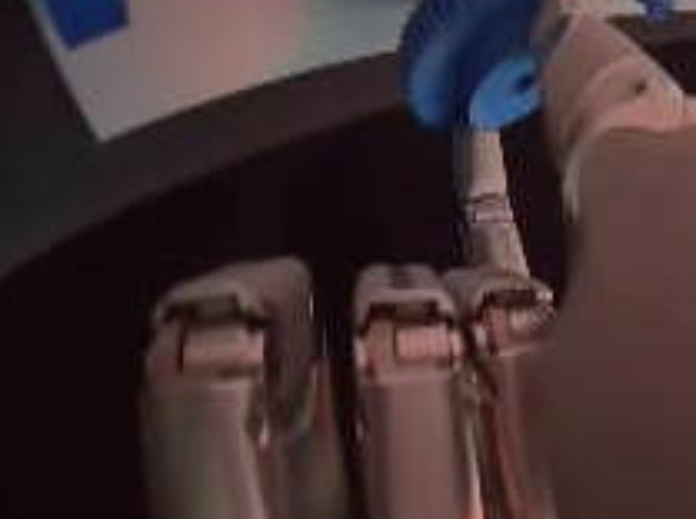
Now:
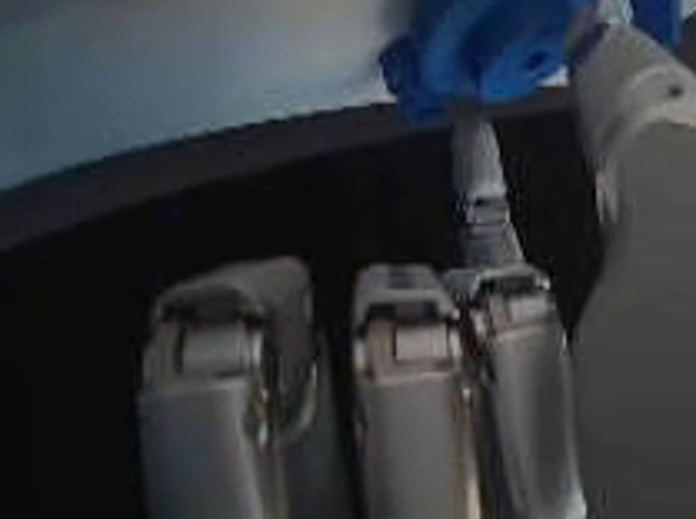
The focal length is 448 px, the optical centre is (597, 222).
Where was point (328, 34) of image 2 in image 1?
out of view
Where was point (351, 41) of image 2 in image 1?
out of view
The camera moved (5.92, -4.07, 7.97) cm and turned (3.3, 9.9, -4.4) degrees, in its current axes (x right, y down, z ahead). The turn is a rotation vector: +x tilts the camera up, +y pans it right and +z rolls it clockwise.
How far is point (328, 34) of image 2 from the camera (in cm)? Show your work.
In image 1: out of view, so can't triangulate
Depth ≈ 10.9 cm
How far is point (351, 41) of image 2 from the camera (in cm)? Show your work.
In image 1: out of view, so can't triangulate
Depth ≈ 11.9 cm
